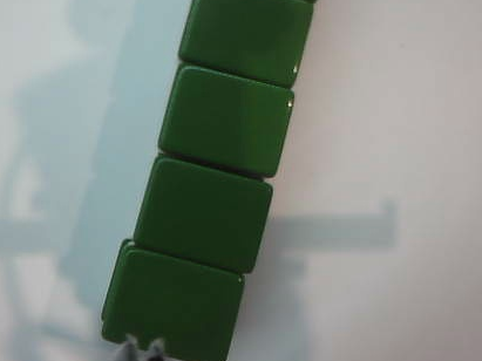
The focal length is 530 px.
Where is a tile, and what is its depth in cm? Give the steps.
Location: (245, 31)
Opposite edges: (188, 16), (304, 45)
Size in the image = √((304 - 188)² + (45 - 16)²) = 120 px
Real size ≈ 4.3 cm
Depth = focal length · real size / size in the image = 530 · 4.3 / 120 = 19.0 cm
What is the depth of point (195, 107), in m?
0.19
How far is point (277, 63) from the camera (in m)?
0.19
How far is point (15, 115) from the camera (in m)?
0.23
